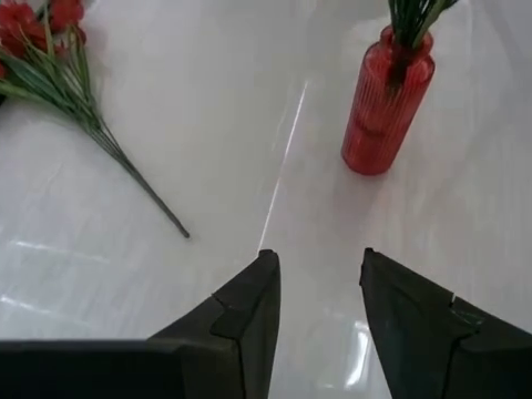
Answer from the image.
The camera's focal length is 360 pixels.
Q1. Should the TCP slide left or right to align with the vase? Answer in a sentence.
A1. I'm going with right.

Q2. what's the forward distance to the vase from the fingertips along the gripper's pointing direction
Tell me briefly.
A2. 7 inches from the fingertips.

